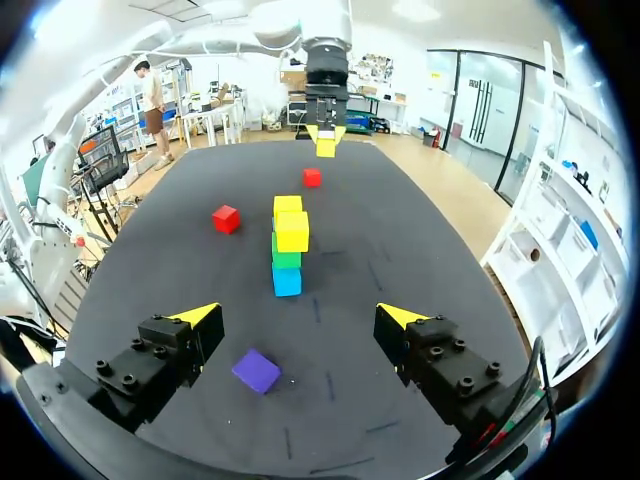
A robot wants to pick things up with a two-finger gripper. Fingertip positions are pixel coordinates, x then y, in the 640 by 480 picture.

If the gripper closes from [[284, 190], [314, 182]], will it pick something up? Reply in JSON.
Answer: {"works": false, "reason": "finger_hits_object"}

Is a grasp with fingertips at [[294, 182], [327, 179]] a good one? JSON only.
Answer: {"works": true}

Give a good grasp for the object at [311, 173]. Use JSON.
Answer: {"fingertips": [[298, 180], [324, 181]]}

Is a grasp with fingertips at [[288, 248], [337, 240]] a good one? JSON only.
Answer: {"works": false, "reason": "finger_hits_object"}

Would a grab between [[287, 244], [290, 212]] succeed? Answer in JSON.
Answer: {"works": false, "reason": "finger_hits_object"}

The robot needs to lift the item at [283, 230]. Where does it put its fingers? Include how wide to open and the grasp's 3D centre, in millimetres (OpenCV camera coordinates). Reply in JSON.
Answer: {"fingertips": [[266, 236], [314, 231]], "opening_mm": 54, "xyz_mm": [-18, 1, 235]}

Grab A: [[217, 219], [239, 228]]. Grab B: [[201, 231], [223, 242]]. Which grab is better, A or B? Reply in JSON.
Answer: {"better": "A", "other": "misses"}

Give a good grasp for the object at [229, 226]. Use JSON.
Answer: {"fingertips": [[212, 237], [243, 212]]}

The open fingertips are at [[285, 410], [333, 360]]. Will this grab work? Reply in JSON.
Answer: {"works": false, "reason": "misses"}

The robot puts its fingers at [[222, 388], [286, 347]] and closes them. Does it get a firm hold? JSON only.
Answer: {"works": true}

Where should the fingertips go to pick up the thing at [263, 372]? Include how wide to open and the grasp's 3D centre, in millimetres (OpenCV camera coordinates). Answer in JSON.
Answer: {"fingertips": [[238, 357], [284, 392]], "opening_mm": 56, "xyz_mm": [-44, 133, 162]}

